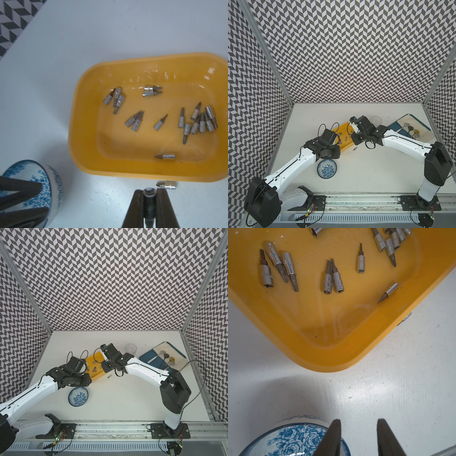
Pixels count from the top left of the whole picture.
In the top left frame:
the desktop @ [87, 38] depth (from camera)	13.3 inches.
the point at [20, 84] depth	15.0 inches.
measured depth of the point at [184, 81]	8.6 inches.
the point at [223, 81] camera depth	6.5 inches.
more remote of the point at [76, 58] and the point at [159, 38]	The point at [76, 58].
viewer distance to the point at [218, 26]	9.1 inches.
